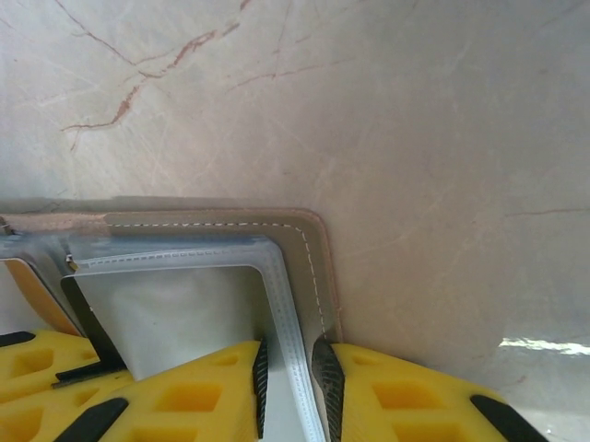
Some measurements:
Is the holder at (318, 241) within 0.02 m of the gripper's line of approach?
A. No B. Yes
=> A.
